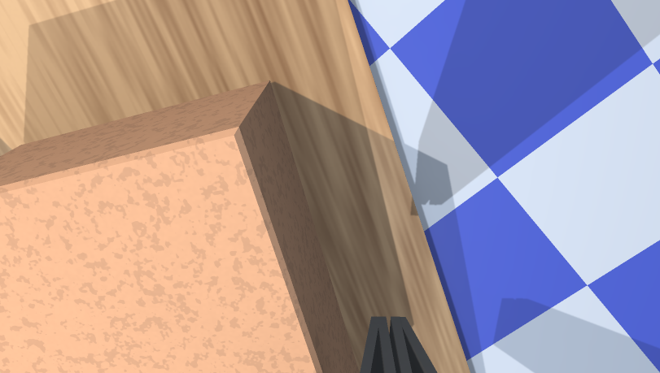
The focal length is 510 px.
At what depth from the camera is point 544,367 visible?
127 mm

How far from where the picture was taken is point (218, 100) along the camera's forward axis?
92 millimetres

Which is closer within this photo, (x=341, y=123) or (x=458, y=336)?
(x=341, y=123)

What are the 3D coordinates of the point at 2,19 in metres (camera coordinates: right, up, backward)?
(-0.061, 0.031, -0.095)

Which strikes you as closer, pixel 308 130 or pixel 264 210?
pixel 264 210

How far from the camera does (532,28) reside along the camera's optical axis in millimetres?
96

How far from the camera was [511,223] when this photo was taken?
0.366 ft

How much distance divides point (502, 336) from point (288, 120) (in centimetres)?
7.3

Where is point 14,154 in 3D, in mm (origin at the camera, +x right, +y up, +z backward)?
(-59, 6, -95)

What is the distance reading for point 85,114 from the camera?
10.2 centimetres

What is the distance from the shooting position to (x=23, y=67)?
0.099m

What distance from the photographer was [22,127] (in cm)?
10.3

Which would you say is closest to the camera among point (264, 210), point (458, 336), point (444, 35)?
point (264, 210)

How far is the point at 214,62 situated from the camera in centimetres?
9.7

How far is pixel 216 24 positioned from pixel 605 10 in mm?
72

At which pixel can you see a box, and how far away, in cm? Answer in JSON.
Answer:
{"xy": [160, 252], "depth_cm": 7.6}

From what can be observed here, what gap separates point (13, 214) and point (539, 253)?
0.101 metres
